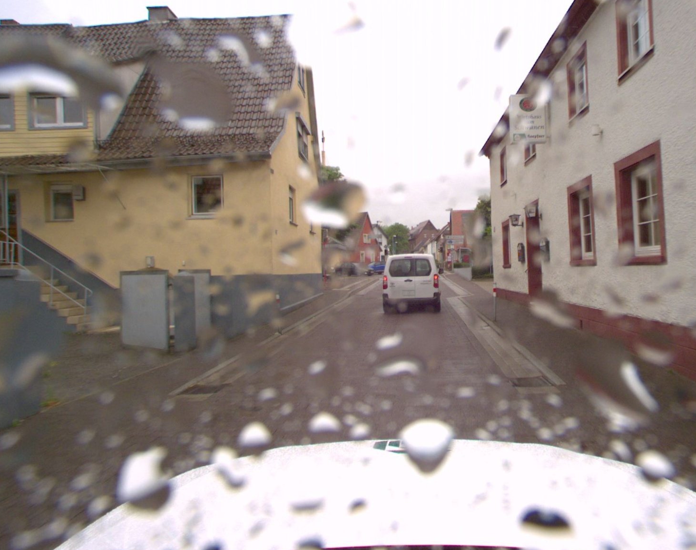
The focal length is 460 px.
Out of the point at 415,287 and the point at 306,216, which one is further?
the point at 306,216

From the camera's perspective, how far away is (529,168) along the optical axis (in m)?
12.0

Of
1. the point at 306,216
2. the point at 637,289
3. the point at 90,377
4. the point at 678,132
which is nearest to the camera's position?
the point at 678,132

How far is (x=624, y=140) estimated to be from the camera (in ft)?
20.9

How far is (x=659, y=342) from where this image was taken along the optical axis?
5.73 m

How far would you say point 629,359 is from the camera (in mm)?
6095

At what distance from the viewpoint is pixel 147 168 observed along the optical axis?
13.4m

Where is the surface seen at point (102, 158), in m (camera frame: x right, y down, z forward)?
(-6.41, -3.10, 13.19)

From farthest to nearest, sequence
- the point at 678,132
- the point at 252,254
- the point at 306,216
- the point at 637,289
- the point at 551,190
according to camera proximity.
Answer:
the point at 306,216 > the point at 252,254 > the point at 551,190 > the point at 637,289 > the point at 678,132

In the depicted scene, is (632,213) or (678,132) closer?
(678,132)

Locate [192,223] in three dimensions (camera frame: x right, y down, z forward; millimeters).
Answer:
(-4115, -1412, 13238)

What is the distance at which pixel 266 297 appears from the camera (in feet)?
35.9

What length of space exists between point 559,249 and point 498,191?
23.5 ft

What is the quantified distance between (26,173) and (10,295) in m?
9.60

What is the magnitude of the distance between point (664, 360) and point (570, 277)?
361 cm

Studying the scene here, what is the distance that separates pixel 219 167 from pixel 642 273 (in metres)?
10.8

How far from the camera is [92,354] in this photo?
9840 millimetres

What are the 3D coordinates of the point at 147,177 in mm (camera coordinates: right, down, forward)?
(-5355, -2665, 13405)

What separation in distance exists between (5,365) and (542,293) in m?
10.2

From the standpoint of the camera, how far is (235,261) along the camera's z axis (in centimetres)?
1318

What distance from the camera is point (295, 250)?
1579cm

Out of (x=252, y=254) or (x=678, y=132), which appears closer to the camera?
(x=678, y=132)

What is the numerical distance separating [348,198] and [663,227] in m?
34.1
